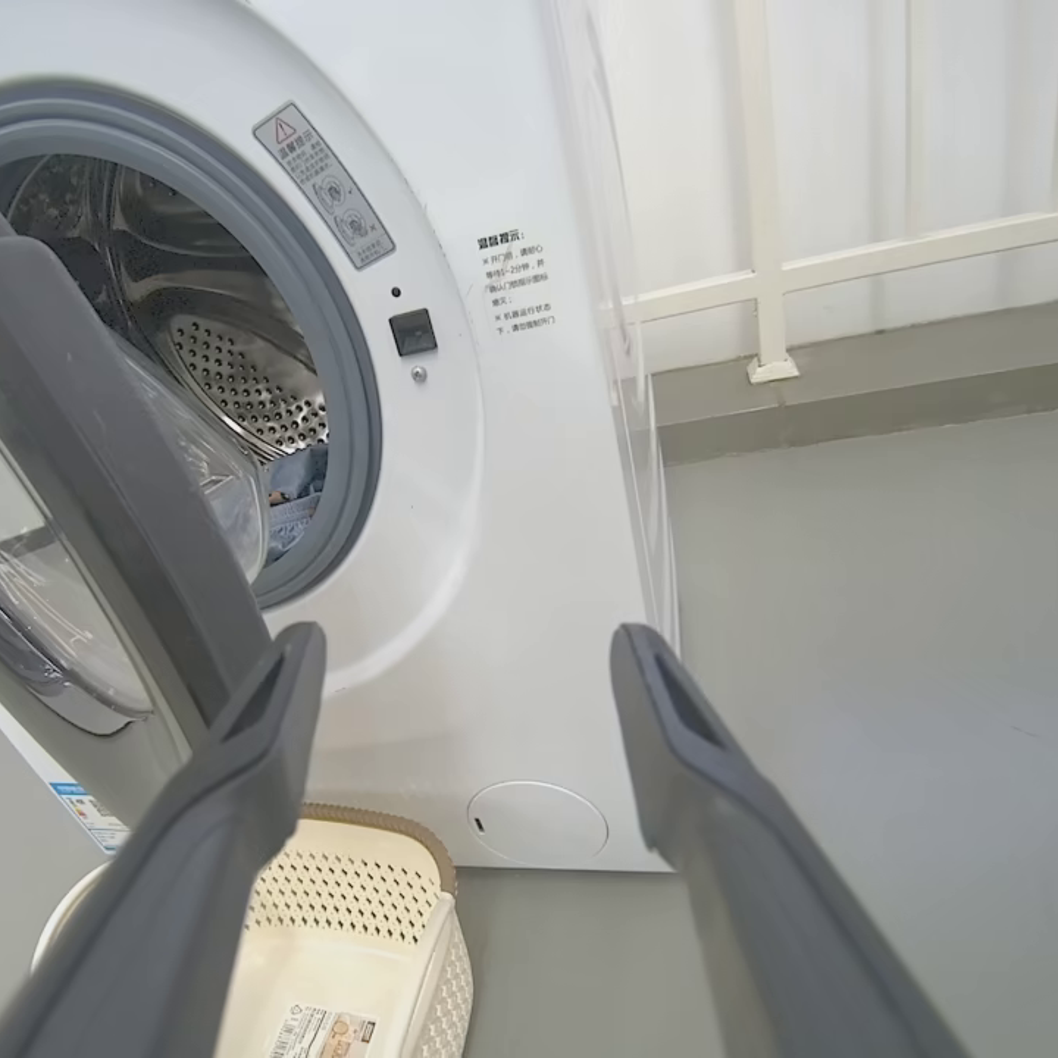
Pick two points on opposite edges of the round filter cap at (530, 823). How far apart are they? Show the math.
Physical span ≈ 9.9 cm
Edges: (467, 821), (606, 826)
Span in the image = √((606 - 467)² + (826 - 821)²) = 139 px
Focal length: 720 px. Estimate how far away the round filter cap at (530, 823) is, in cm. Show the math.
Depth = focal length × physical span / span in the image = 720 × 9.9 / 139 = 51.3 cm
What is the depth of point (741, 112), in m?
0.91
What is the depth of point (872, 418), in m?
1.01
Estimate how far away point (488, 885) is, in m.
0.57
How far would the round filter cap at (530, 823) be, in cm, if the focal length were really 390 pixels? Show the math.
Depth = focal length × physical span / span in the image = 390 × 9.9 / 139 = 27.8 cm
